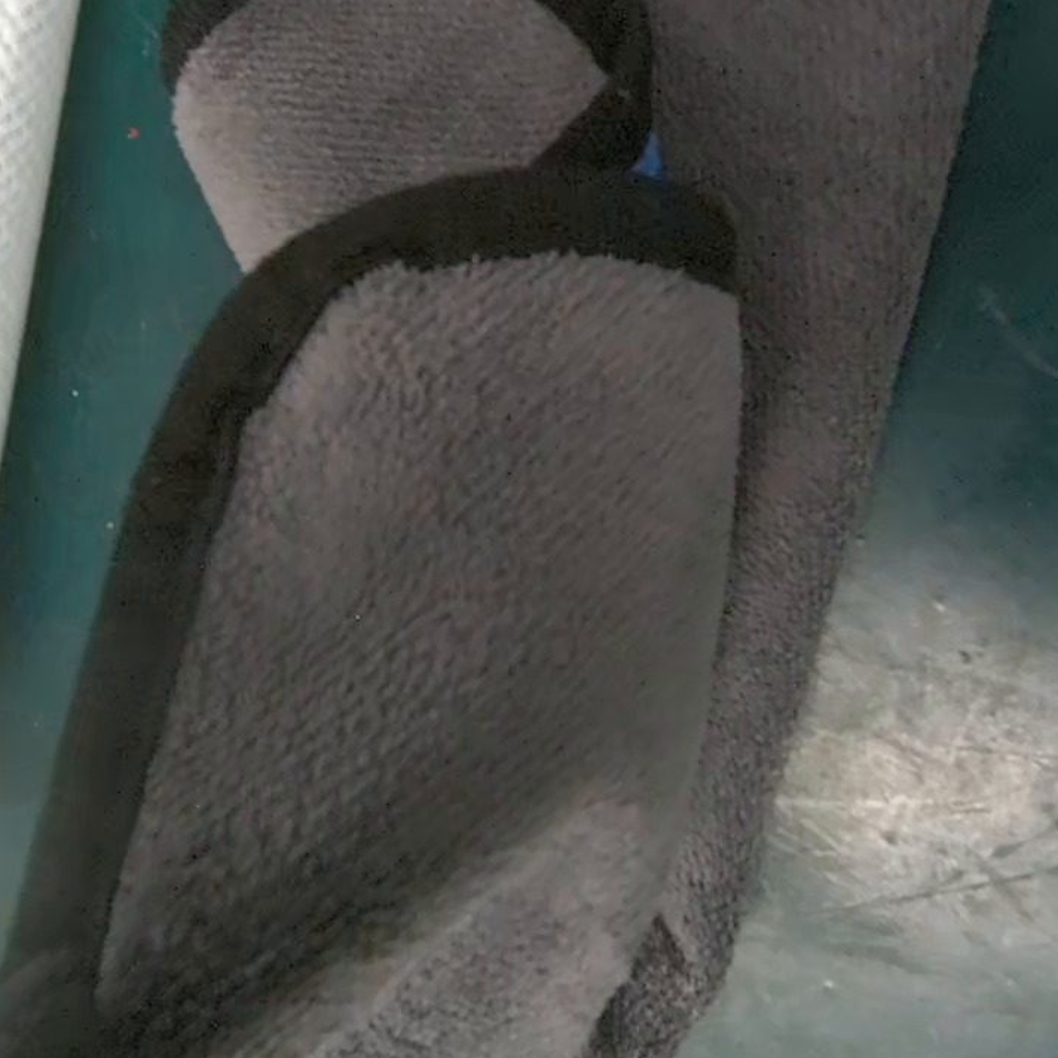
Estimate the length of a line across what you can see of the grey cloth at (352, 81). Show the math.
True span ≈ 5.6 cm
Opposite edges: (187, 156), (534, 0)
Apparent span = √((534 − 187)² + (156 − 0)²) = 380 px
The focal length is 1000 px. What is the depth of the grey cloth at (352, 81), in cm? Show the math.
Depth = focal length × true span / apparent span = 1000 × 5.6 / 380 = 14.7 cm
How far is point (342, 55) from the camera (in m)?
0.144
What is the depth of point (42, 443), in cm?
21.5
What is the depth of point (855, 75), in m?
0.143
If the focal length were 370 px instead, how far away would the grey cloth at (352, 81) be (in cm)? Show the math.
Depth = focal length × true span / apparent span = 370 × 5.6 / 380 = 5.5 cm
